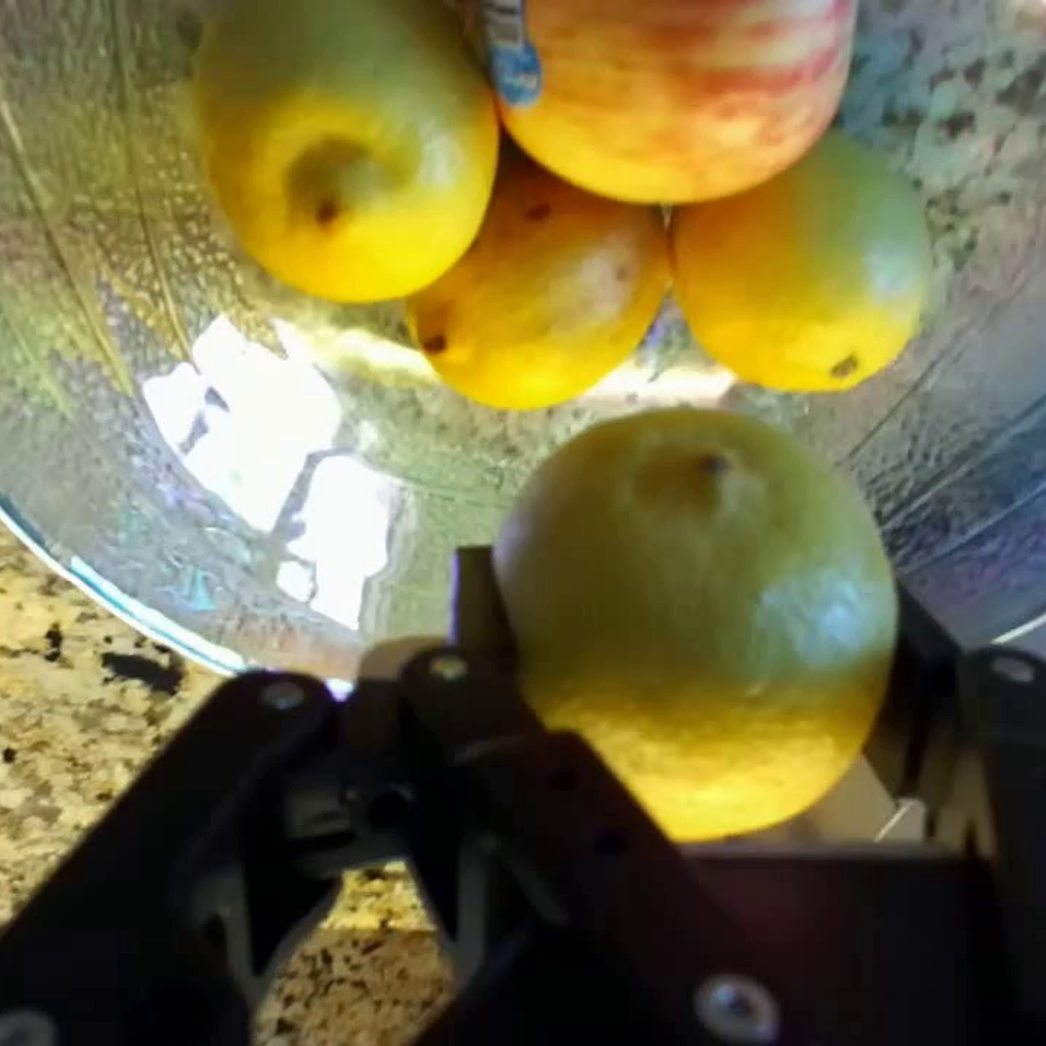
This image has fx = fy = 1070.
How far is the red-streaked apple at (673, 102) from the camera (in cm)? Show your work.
Real size ≈ 6.3 cm
Edge pixels: (499, 102), (838, 102)
Apparent size = 838 - 499 = 339 px
Distance from the camera = focal length × real size / apparent size = 1070 × 6.3 / 339 = 19.9 cm
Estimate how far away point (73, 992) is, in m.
0.078
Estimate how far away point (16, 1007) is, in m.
0.077
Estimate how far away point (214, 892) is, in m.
0.091
